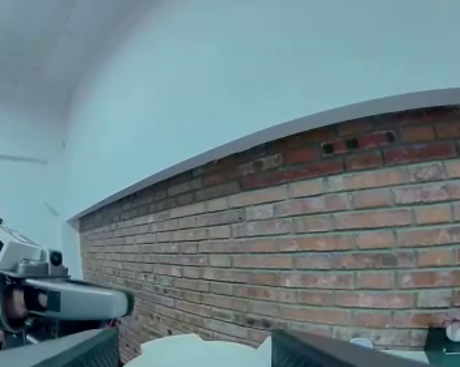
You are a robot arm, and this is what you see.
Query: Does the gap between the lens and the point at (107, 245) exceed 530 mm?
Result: yes
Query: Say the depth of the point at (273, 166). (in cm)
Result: I'd estimate 71.1 cm.
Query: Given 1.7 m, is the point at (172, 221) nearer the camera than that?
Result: yes
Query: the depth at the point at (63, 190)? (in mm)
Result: I'd estimate 1728 mm.
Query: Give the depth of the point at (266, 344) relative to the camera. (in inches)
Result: Around 20.3 in.
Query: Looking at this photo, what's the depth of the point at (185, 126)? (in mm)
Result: I'd say 779 mm.
